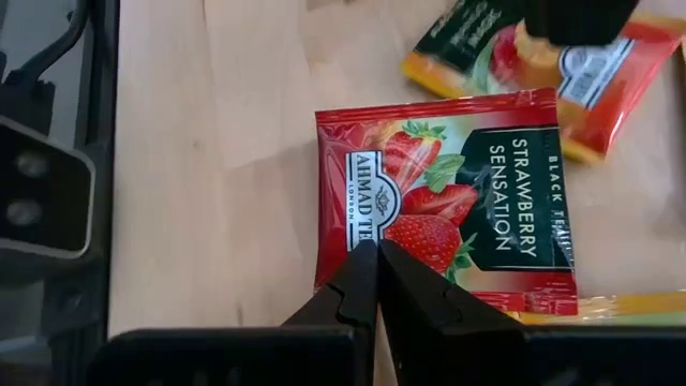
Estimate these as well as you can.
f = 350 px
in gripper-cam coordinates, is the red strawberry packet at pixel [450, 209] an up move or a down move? up
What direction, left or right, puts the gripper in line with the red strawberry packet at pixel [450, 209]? right
